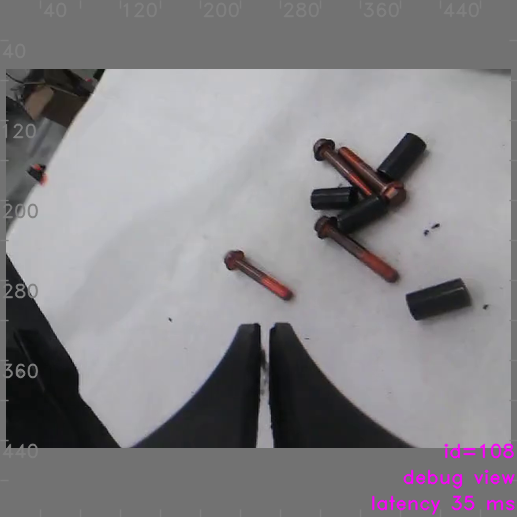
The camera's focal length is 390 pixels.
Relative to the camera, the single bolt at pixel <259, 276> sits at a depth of 318 millimeters.
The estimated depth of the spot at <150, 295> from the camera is 399 millimeters.
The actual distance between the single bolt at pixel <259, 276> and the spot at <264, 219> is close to 57 millimeters.
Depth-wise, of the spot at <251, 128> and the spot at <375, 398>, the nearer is the spot at <375, 398>.
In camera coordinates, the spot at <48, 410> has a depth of 423 millimeters.
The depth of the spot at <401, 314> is 258 millimeters.
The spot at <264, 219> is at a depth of 347 millimeters.
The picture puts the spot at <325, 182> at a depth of 324 millimeters.
